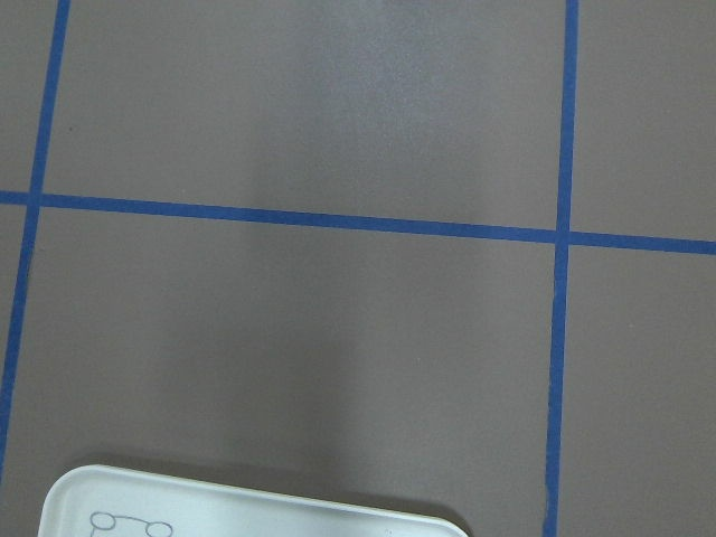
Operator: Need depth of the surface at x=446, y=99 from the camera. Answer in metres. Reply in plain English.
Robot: About 0.398 meters from the camera.
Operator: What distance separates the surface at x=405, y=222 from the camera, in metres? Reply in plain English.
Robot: Somewhere near 0.390 meters.
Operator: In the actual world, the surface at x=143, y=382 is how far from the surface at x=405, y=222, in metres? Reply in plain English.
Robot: approx 0.229 meters
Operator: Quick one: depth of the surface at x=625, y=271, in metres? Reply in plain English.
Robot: Roughly 0.385 meters from the viewpoint.
